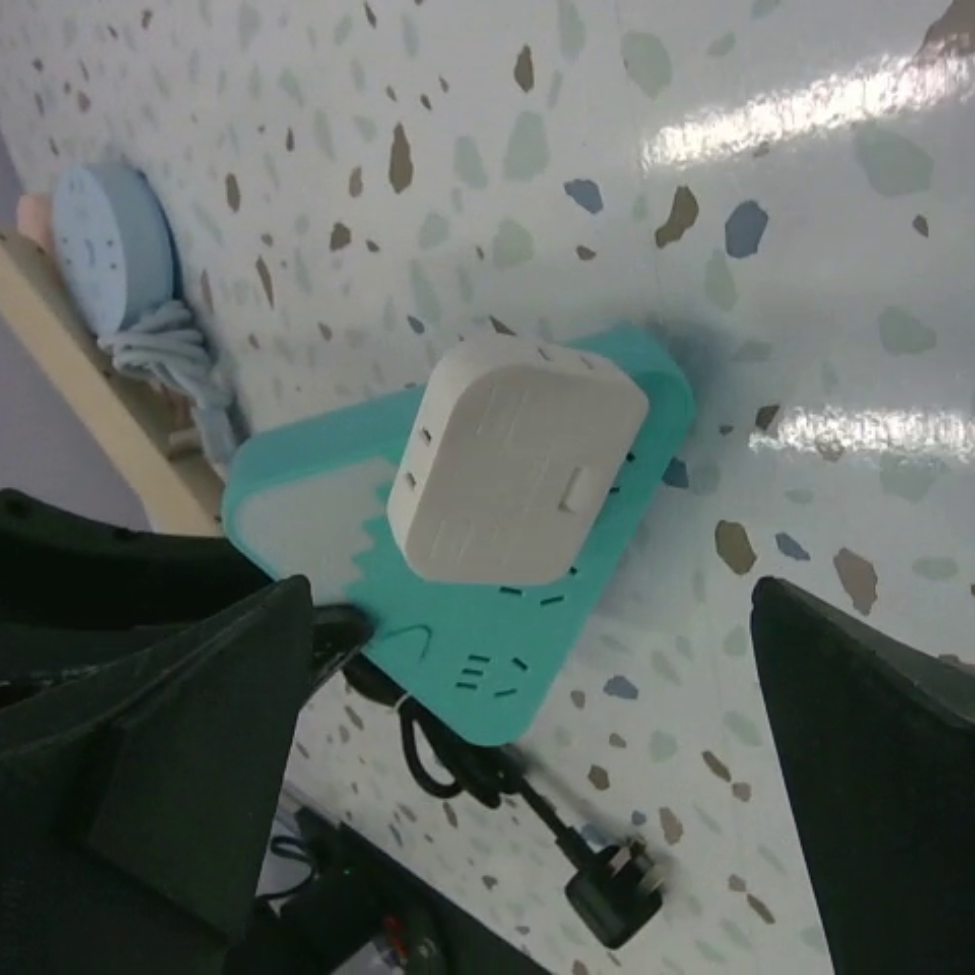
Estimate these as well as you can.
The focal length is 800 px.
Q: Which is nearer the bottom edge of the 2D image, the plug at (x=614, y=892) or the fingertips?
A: the plug at (x=614, y=892)
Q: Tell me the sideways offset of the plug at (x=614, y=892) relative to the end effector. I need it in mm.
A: 34 mm to the right
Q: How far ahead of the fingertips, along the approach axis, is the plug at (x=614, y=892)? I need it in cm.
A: approximately 0.7 cm
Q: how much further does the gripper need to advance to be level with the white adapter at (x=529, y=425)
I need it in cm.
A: approximately 5.2 cm
